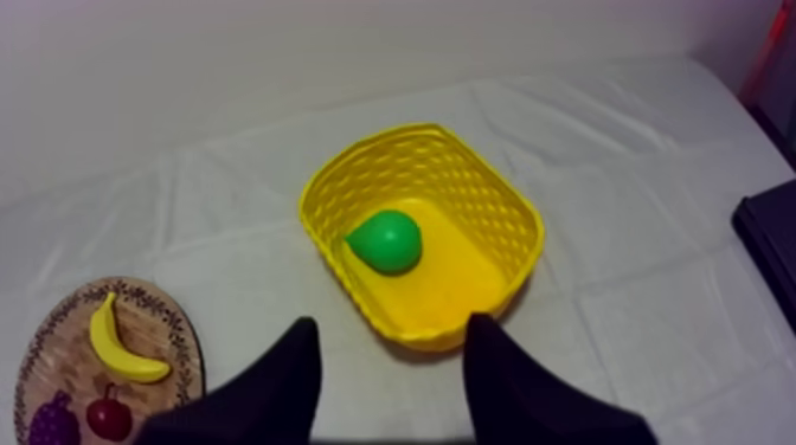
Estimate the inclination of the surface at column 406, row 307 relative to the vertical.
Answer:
89 degrees
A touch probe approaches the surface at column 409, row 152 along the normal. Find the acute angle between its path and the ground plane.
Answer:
11 degrees
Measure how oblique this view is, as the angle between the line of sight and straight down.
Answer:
34 degrees
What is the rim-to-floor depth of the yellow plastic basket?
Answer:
10cm
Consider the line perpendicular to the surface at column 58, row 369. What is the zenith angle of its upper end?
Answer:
4 degrees
